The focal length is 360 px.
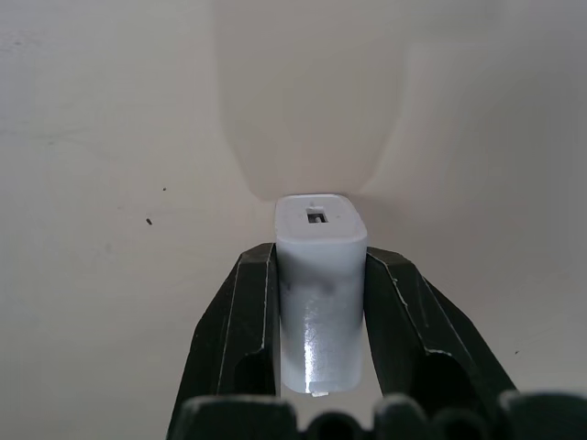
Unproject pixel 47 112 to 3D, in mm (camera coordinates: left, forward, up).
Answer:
(71, 105, 32)

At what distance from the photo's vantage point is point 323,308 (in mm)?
88

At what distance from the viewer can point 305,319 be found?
0.291 ft

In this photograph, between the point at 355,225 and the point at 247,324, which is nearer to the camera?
the point at 247,324

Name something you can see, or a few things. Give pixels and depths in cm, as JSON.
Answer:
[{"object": "white charger", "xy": [322, 292], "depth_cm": 8.6}]

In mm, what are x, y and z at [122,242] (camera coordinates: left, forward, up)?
(57, 124, -8)

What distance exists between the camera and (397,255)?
0.282ft

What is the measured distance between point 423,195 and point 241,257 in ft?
0.232

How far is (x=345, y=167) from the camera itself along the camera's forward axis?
11.8 centimetres

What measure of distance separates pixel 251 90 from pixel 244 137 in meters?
0.014

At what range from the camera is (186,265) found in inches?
5.13

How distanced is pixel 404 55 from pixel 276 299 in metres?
0.079

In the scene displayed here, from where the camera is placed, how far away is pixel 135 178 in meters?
0.116

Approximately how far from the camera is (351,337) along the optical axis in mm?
92

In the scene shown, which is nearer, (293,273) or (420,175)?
(293,273)

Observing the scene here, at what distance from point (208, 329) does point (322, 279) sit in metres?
0.031

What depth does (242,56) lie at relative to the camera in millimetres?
103

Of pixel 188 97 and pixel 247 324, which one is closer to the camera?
pixel 247 324
